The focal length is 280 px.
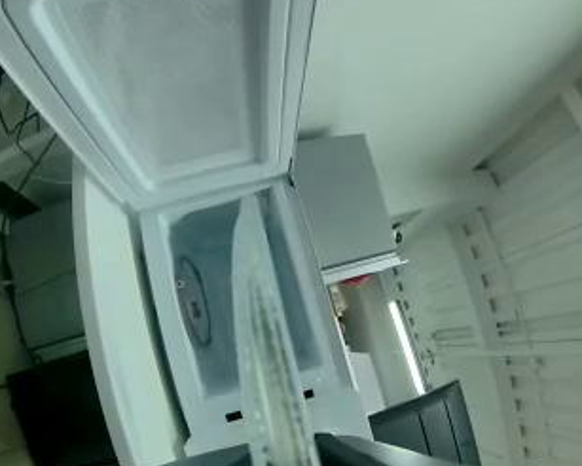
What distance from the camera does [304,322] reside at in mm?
407

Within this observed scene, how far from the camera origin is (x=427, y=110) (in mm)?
1279

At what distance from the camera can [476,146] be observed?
1749 millimetres

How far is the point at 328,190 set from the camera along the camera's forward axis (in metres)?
1.107

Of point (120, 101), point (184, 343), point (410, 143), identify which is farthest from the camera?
point (410, 143)

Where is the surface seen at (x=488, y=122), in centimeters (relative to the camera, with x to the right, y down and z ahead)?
(112.1, -70.0, 148.2)

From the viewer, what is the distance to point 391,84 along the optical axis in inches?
42.25

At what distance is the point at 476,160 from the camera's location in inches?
76.78

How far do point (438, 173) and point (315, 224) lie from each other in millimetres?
1426

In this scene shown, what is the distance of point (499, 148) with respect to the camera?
187.6 cm

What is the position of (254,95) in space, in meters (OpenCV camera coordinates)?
(-0.038, -0.146, 0.300)

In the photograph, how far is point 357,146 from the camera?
117.3cm

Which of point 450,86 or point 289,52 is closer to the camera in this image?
point 289,52

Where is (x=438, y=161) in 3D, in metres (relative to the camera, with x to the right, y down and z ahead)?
(0.976, -0.511, 1.828)

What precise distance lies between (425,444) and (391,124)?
1479 millimetres

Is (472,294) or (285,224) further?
(472,294)

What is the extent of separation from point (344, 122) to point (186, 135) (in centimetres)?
102.7

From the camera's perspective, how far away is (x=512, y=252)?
205.1 centimetres

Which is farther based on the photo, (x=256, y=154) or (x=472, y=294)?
(x=472, y=294)

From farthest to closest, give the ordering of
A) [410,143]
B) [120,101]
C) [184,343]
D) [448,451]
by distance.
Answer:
[410,143] → [448,451] → [184,343] → [120,101]

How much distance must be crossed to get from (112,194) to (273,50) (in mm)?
267

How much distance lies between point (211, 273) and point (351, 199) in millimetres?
663

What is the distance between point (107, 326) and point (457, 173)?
7.929 feet
